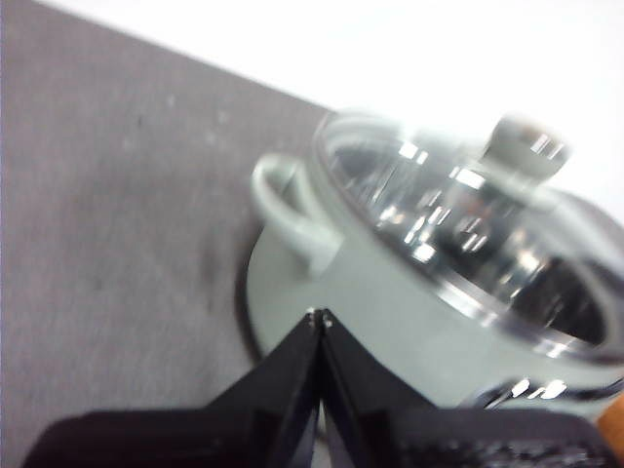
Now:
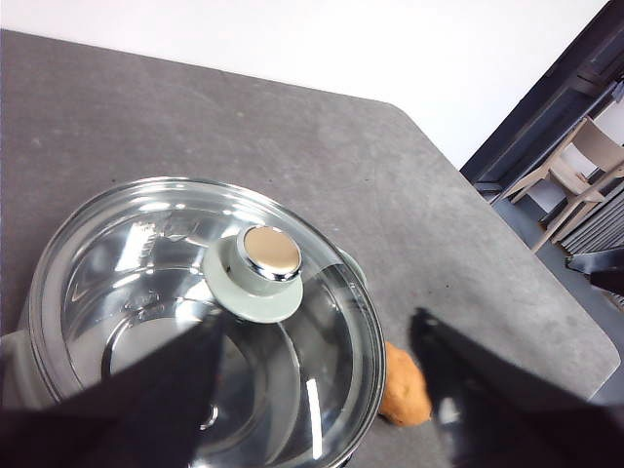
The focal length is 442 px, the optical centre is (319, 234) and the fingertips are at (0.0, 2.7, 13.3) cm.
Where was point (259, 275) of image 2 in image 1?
[527, 146]
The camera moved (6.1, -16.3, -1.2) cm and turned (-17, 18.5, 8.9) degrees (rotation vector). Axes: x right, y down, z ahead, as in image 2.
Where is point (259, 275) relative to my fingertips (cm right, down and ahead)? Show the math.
In image 1: (527, 146)
Lens distortion: small
With the camera's turn undone = (527, 146) rotated by (17, -18.5, -8.9) degrees = (358, -11)
Shift in y = -11 - 275 = -286 px
Pixels from centre = -11 - 234 = -245 px
Depth = (focal length * move down - pixels from centre * move ahead) / shift = (442 * (-16.3) - (-245) * (-1.2)) / (-286) = (-7204.6 - 294) / (-286) = -7498.6 / (-286) = 26.2 cm
Right of the camera = (x - centre x) * depth / focal length = (259 - 319) * 26.2 / 442 = -3.6 cm
Down from the camera = (y - centre y) * depth / focal length = (275 - 234) * 26.2 / 442 = 2.4 cm
Offset = (right, down, depth) - fingertips = (-3.6, 2.4, 26.2) - (0.0, 2.7, 13.3) = (-3.6, -0.3, 12.9) cm
If I closed now, would that point be between the fingertips? no
